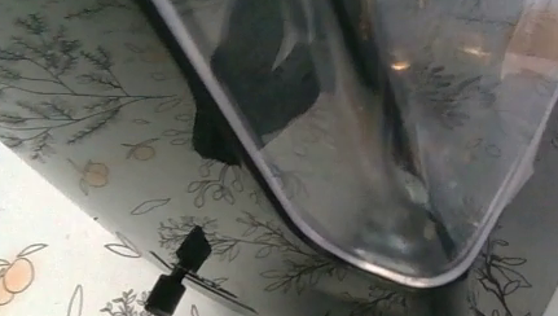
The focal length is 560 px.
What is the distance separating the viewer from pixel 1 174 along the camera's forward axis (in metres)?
0.171

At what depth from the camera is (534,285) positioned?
0.104 meters

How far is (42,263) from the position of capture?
0.498 feet

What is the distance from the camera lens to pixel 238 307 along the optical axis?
125 mm

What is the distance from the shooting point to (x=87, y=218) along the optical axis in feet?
0.506

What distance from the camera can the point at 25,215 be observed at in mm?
161

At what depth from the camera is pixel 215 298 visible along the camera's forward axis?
13.2cm

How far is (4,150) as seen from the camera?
0.574ft

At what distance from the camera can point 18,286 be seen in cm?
15.1

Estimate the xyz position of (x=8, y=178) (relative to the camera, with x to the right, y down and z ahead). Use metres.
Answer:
(-0.077, 0.006, 0.170)
